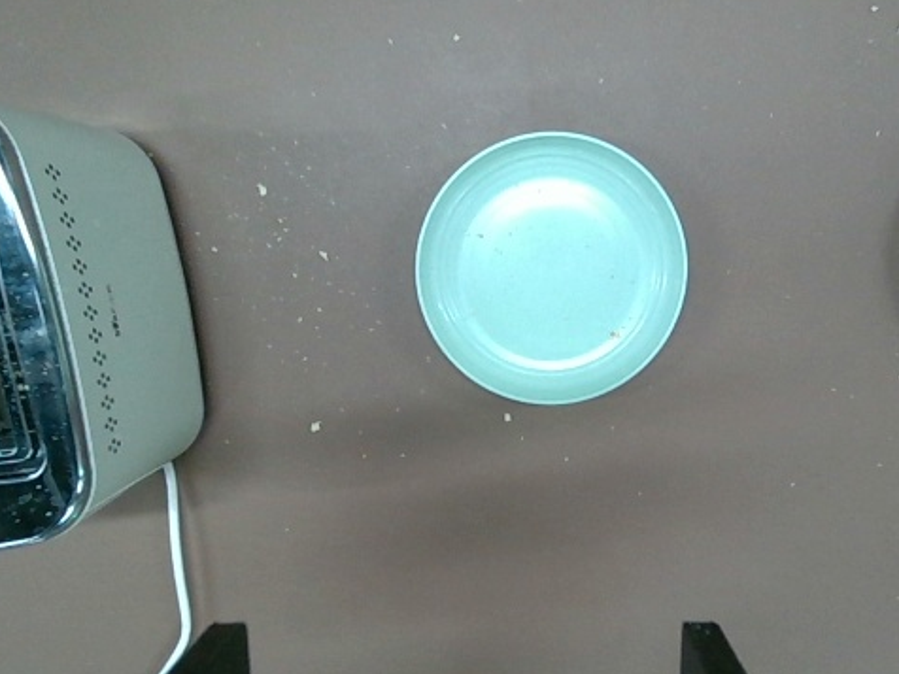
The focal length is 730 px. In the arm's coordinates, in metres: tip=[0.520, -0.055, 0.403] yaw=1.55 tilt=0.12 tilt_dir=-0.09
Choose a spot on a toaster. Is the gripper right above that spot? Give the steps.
Toaster: pixel (51, 376)
Going straight down, the gripper lands at: (504, 334)
Offset right in the image ≈ -0.237 m
Offset up in the image ≈ 0.012 m (measured parallel to the ground, though from here the point appears below the landing spot)
Image right, in the arm's axes = (cos(yaw), sin(yaw)) = (cos(1.55), sin(1.55)) = (0.021, 1.000)
Image up, in the arm's axes = (-sin(yaw), cos(yaw)) = (-1.000, 0.021)
Move = offset right × image right + offset up × image up = -0.237 × (0.021, 1.000) + 0.012 × (-1.000, 0.021) = (-0.017, -0.237) m
New position = tip + move = (0.520, -0.055) + (-0.017, -0.237) = (0.503, -0.292) m
Distance to move = √((-0.017)² + (-0.237)²) = 0.238 m
Lined up (within 0.02 m)? 0.238 ≥ 0.02, so no
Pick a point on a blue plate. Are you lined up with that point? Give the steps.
Blue plate: pixel (552, 257)
Going straight down, the gripper lands at: (504, 334)
Offset right in the image ≈ 0.037 m
Offset up in the image ≈ 0.057 m
Image right, in the arm's axes = (cos(yaw), sin(yaw)) = (cos(1.55), sin(1.55)) = (0.021, 1.000)
Image up, in the arm's axes = (-sin(yaw), cos(yaw)) = (-1.000, 0.021)
Move = offset right × image right + offset up × image up = 0.037 × (0.021, 1.000) + 0.057 × (-1.000, 0.021) = (-0.056, 0.038) m
New position = tip + move = (0.520, -0.055) + (-0.056, 0.038) = (0.464, -0.017) m
Distance to move = √((-0.056)² + 0.038²) = 0.068 m
Lined up (within 0.02 m)? 0.068 ≥ 0.02, so no
